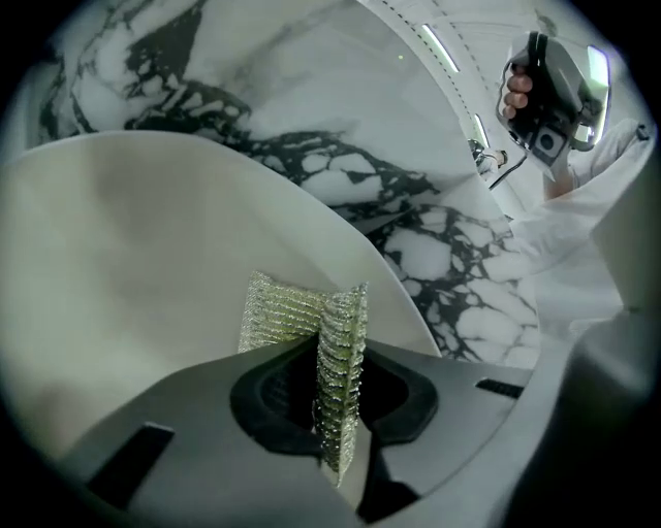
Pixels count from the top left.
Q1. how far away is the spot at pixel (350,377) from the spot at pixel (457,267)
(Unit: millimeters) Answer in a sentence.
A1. The spot at pixel (457,267) and the spot at pixel (350,377) are 104 millimeters apart.

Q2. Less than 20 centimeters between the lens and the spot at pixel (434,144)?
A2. yes

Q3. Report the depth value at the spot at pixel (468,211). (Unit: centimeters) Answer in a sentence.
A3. In this image, the depth of the spot at pixel (468,211) is roughly 9.4 centimeters.

